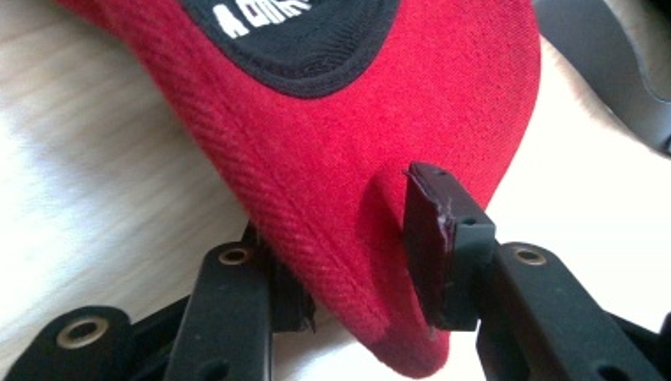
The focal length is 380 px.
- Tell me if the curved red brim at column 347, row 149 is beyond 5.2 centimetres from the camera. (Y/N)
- Y
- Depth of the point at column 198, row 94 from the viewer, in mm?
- about 68 millimetres
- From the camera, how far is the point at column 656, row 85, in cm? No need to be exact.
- about 24 centimetres
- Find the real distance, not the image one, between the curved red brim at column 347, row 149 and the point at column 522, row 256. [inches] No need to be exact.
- about 2 inches
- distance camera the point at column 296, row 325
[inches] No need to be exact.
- about 3 inches
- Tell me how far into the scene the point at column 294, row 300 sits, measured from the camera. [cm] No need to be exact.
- about 8 centimetres
